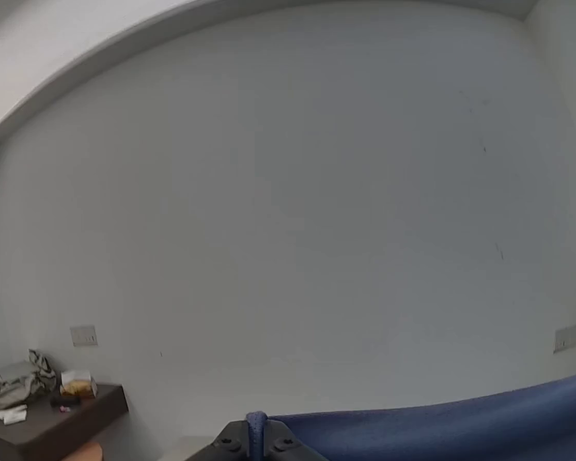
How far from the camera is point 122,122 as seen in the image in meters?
1.178

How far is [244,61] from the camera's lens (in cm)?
113.8

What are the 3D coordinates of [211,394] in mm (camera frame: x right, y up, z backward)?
(-296, -635, -998)

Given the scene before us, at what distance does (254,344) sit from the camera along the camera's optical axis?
3.285ft

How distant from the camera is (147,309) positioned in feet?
3.495

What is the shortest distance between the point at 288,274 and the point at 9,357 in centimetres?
179.1

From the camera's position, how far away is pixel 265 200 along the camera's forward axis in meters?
1.055

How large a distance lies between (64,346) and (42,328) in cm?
19.5

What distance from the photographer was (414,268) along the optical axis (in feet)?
3.192

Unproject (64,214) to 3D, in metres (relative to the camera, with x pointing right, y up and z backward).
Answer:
(-1.075, 0.139, -1.170)

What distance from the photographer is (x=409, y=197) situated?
100.4 centimetres

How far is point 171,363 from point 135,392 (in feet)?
0.880

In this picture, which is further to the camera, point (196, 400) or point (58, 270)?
point (58, 270)

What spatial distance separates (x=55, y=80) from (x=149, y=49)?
54.7cm

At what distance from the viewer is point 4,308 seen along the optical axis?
1180mm

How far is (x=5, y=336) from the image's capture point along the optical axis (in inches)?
45.03

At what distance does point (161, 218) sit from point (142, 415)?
89.3 centimetres

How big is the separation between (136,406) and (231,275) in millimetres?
776

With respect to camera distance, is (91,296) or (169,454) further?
(91,296)

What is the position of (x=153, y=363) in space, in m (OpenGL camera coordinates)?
(-0.560, -0.534, -1.040)
